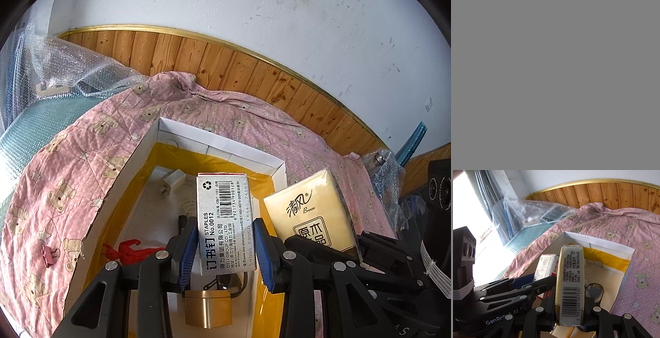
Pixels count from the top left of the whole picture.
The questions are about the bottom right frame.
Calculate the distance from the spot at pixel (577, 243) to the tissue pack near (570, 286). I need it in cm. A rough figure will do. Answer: 25 cm
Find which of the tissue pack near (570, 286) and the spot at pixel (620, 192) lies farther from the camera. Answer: The spot at pixel (620, 192)
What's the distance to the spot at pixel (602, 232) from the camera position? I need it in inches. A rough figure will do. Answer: 17 in
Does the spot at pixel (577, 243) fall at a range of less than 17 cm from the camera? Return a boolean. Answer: False
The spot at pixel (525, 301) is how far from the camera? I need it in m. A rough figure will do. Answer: 0.08 m
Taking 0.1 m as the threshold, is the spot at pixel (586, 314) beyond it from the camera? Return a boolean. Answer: False
